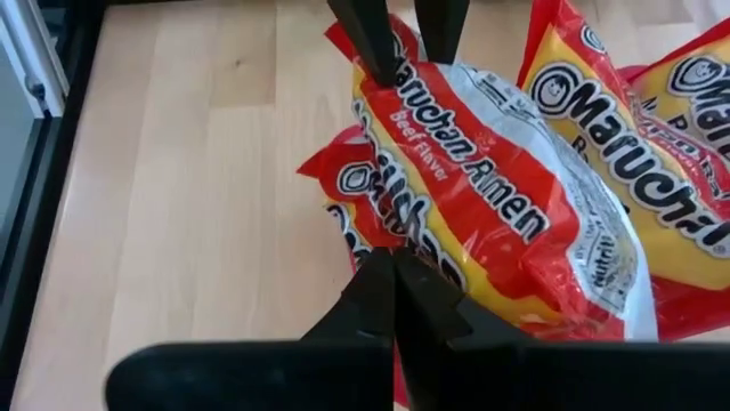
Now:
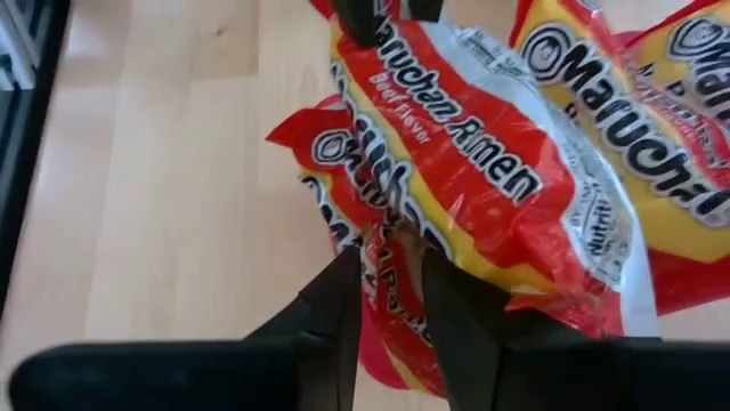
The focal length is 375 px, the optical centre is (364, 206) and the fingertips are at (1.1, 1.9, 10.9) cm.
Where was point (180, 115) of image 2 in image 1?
[201, 142]
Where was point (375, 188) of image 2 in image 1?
[396, 219]
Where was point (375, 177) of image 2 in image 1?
[395, 209]
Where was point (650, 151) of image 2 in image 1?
[656, 184]
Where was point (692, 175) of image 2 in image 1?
[698, 207]
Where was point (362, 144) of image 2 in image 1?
[383, 177]
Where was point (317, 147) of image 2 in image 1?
[342, 179]
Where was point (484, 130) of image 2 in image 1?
[497, 172]
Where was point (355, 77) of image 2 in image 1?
[376, 114]
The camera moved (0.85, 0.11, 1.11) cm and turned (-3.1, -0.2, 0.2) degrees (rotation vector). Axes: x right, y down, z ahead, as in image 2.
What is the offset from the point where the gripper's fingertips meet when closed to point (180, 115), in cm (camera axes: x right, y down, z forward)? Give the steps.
Match in image 1: (201, 142)
Lens distortion: small
With the camera's turn undone = (201, 142) rotated by (3.1, 0.2, -0.2) degrees = (201, 122)
Shift in x = 201 - 180 = 21 px
Pixels from centre = 201 - 364 = -163 px
Depth = (focal length * move right - pixels from centre * move ahead) / shift = (375 * 0.85 - (-163) * 1.11) / 21 = (318.75 - (-180.93)) / 21 = 499.68 / 21 = 23.8 cm
Right of the camera = (x - centre x) * depth / focal length = (180 - 364) * 23.8 / 375 = -11.7 cm
Down from the camera = (y - centre y) * depth / focal length = (115 - 206) * 23.8 / 375 = -5.8 cm
From the fingertips = (right, down, depth) - fingertips = (-11.7, -5.8, 23.8) - (1.1, 1.9, 10.9) = (-12.8, -7.7, 12.9) cm
If I closed now, would that point be between the fingertips? no
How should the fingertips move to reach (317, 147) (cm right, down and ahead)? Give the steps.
Match in image 1: (342, 179)
Lens distortion: small
With the camera's turn undone = (342, 179) rotated by (3.1, 0.2, -0.2) degrees = (343, 159)
Shift in x = 343 - 317 = 26 px
Pixels from centre = 343 - 364 = -21 px
Depth = (focal length * move right - pixels from centre * move ahead) / shift = (375 * 0.85 - (-21) * 1.11) / 26 = (318.75 - (-23.31)) / 26 = 342.06 / 26 = 13.2 cm
Right of the camera = (x - centre x) * depth / focal length = (317 - 364) * 13.2 / 375 = -1.7 cm
Down from the camera = (y - centre y) * depth / focal length = (147 - 206) * 13.2 / 375 = -2.1 cm
From the fingertips = (right, down, depth) - fingertips = (-1.7, -2.1, 13.2) - (1.1, 1.9, 10.9) = (-2.8, -4.0, 2.3) cm
If I closed now, would that point be between the fingertips? no
